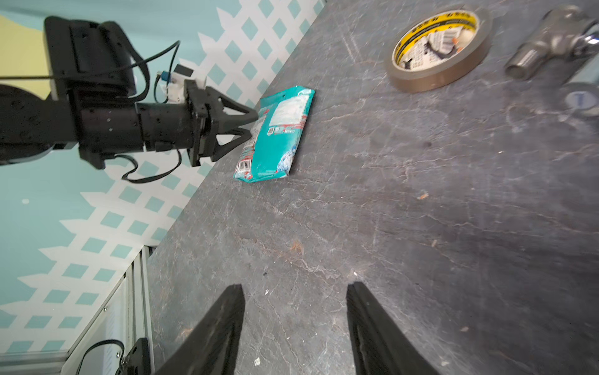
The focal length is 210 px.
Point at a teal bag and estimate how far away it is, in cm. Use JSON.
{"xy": [269, 151], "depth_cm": 32.2}
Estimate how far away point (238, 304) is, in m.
0.085
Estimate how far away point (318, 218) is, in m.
0.245
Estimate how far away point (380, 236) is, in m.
0.197
